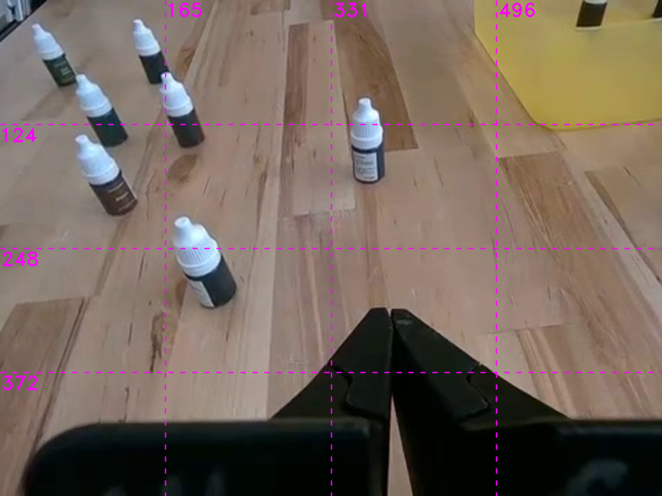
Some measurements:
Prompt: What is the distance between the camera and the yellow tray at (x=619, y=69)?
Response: Approximately 249 millimetres.

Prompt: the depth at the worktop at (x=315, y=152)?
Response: Approximately 294 millimetres.

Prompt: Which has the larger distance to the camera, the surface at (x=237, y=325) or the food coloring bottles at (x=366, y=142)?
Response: The food coloring bottles at (x=366, y=142).

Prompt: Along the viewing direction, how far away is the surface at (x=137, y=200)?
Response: Approximately 276 millimetres.

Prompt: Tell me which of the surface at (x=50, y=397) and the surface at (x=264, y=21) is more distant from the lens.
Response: The surface at (x=264, y=21).

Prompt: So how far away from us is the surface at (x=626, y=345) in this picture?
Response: Approximately 178 millimetres.

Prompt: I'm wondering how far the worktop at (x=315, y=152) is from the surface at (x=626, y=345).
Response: Approximately 202 millimetres.

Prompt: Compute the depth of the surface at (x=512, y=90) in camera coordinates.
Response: Approximately 321 millimetres.

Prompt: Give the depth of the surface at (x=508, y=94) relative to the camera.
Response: Approximately 317 millimetres.

